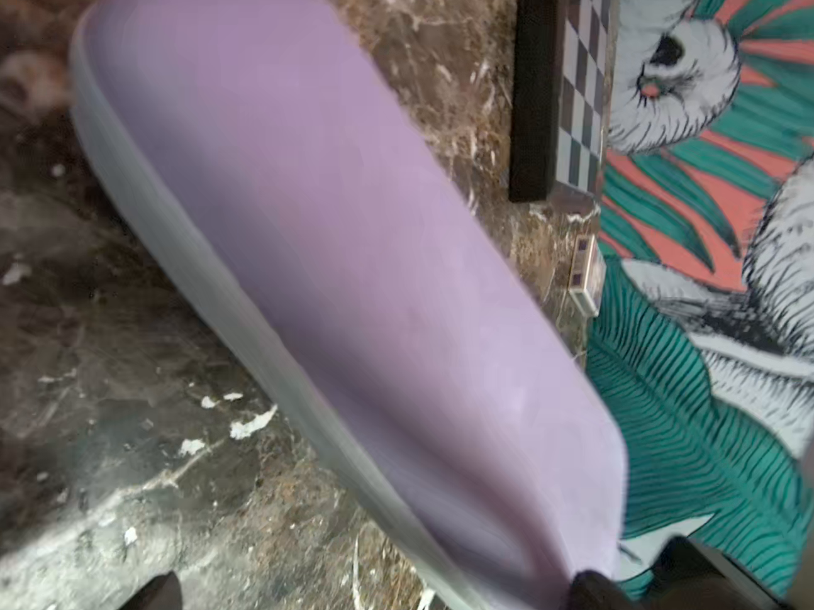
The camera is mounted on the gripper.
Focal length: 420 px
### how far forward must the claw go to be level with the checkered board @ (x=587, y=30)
Around 346 mm to go.

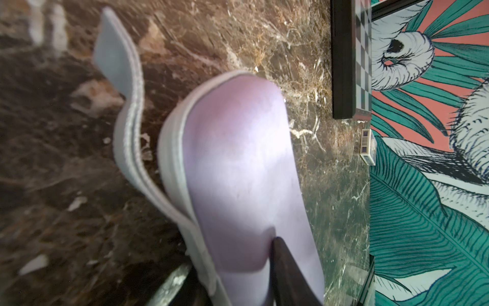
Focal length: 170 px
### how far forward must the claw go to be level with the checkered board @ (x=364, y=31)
Around 286 mm to go.

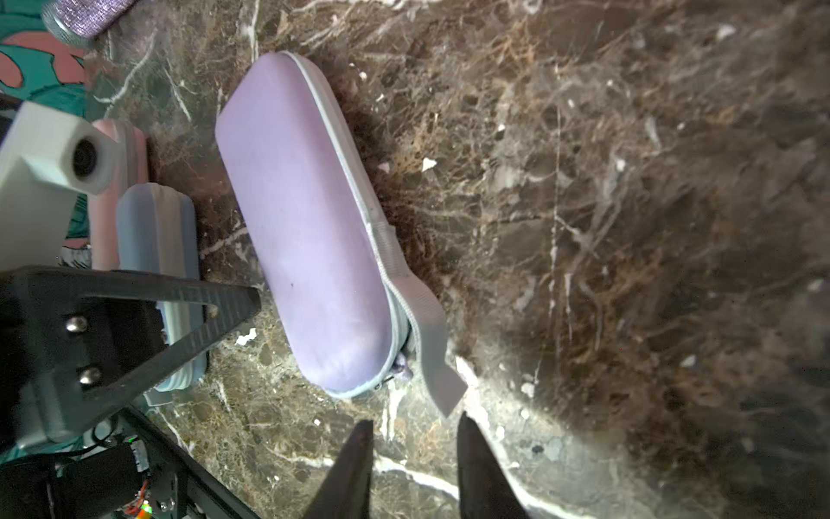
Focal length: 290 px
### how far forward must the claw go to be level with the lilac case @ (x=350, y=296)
Around 47 mm to go.

